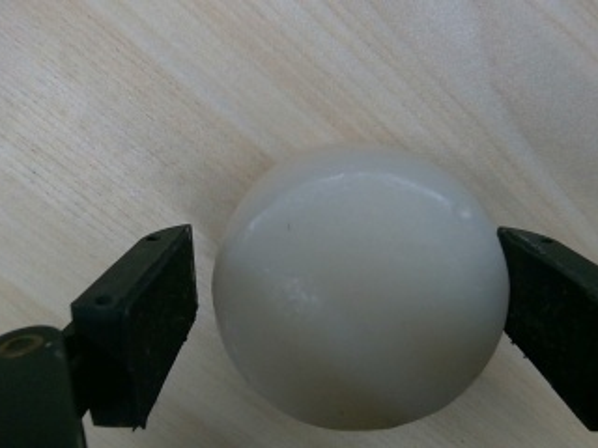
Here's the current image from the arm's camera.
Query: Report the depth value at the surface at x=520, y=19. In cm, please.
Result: 10.3 cm.
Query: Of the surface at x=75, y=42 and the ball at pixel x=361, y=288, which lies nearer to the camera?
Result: The ball at pixel x=361, y=288.
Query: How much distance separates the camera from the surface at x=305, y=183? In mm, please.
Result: 75 mm.
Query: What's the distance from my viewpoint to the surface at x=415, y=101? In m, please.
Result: 0.109 m.
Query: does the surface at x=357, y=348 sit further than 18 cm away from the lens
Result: No.
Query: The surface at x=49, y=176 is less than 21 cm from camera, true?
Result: Yes.
